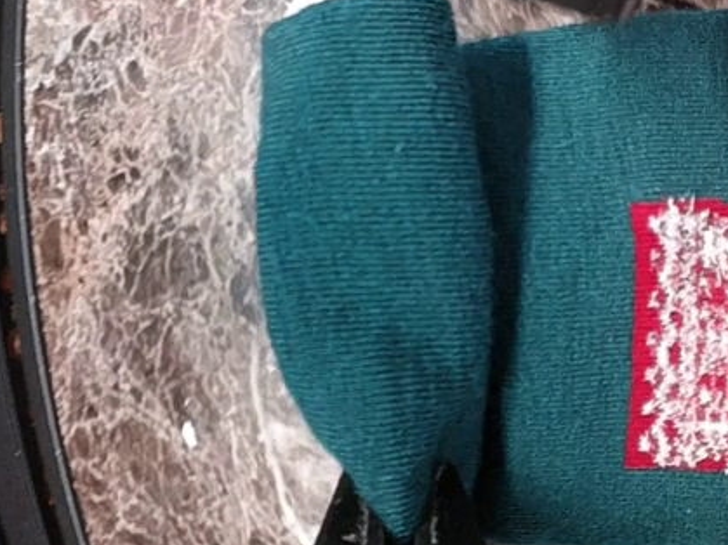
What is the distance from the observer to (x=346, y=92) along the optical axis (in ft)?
0.224

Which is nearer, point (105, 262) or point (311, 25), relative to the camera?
point (311, 25)

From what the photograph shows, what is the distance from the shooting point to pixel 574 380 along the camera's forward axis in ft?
0.265

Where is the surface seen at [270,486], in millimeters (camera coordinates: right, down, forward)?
(-18, 41, 109)

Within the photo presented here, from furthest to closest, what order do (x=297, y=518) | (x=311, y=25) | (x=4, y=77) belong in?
(x=4, y=77)
(x=297, y=518)
(x=311, y=25)

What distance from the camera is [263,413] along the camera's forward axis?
0.108 meters

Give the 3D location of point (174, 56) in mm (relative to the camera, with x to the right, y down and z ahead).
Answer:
(-38, -44, 111)

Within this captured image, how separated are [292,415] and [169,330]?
0.102 ft

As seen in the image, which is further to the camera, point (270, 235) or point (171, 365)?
point (171, 365)

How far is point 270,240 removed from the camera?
73 mm

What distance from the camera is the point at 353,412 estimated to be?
0.070 meters

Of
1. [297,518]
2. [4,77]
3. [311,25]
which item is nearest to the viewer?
[311,25]

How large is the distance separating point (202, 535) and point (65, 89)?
10.5cm

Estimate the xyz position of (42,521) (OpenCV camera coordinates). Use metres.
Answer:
(-0.090, 0.068, 0.139)

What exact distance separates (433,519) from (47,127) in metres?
0.121

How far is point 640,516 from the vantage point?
0.257 ft

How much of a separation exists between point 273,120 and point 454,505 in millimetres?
52

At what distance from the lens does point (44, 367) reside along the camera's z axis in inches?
5.13

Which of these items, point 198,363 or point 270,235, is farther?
point 198,363

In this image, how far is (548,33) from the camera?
0.264 feet

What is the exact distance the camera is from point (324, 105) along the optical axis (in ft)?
0.226

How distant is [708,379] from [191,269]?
0.092m

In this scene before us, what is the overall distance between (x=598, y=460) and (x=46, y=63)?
0.474 feet
